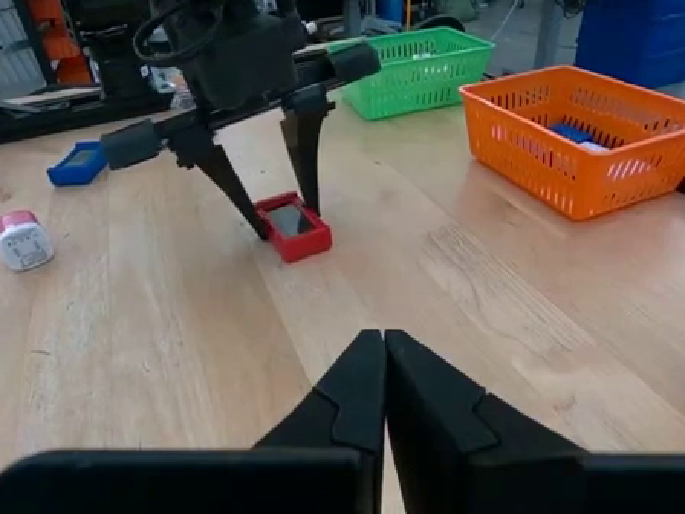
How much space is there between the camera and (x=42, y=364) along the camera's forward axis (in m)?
0.264

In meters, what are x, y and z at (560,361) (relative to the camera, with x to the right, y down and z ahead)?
(0.106, 0.051, 0.241)

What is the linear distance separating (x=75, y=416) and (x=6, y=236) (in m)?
0.156

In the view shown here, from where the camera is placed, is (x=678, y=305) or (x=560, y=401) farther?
(x=678, y=305)

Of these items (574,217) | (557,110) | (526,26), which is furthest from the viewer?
(526,26)

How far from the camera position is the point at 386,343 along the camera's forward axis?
97 millimetres

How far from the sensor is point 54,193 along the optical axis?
0.433 metres

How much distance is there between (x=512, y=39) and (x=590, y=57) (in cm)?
66.8

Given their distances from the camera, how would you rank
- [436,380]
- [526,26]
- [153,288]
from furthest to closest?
[526,26] → [153,288] → [436,380]

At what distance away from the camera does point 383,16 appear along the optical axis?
3483mm

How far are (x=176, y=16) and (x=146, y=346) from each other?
18.4 cm

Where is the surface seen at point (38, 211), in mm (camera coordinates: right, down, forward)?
(-253, -38, 408)

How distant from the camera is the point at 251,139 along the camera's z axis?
1.631 ft

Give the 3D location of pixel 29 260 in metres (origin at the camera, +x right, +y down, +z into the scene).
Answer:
(-0.215, 0.003, 0.336)

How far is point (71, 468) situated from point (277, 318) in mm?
248

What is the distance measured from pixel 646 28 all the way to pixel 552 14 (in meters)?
0.484

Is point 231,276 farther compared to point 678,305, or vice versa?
point 231,276

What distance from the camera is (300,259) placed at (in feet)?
1.069

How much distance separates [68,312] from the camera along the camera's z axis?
0.298 meters

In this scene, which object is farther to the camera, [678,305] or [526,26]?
[526,26]

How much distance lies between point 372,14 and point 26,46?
2.206m

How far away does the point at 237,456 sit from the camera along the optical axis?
35mm

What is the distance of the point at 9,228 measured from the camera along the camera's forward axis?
0.325 metres
